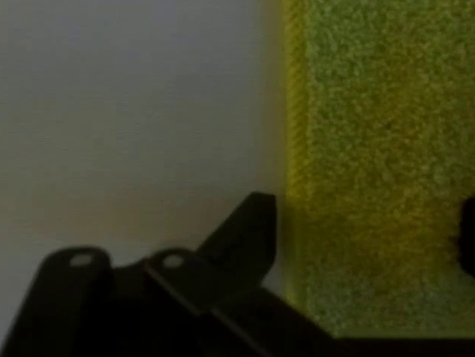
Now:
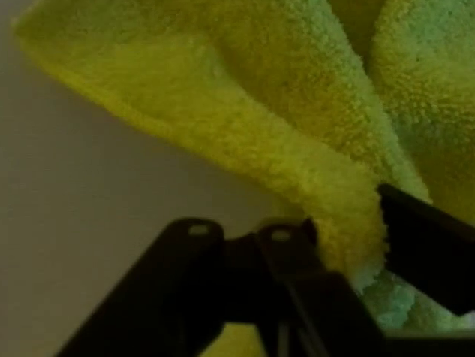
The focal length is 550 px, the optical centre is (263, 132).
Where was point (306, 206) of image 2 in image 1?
on the gripper
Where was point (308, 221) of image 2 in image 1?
on the gripper
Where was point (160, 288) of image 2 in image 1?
on the gripper
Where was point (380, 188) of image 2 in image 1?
moved
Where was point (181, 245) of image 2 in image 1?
on the gripper
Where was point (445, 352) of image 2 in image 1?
on the gripper
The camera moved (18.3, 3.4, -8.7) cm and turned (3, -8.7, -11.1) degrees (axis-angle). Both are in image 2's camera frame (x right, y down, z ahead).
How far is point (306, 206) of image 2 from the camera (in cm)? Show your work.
In image 1: it moves with the camera, so can't triangulate
Depth ≈ 14.4 cm
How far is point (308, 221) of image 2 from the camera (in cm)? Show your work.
In image 1: it moves with the camera, so can't triangulate
Depth ≈ 13.7 cm
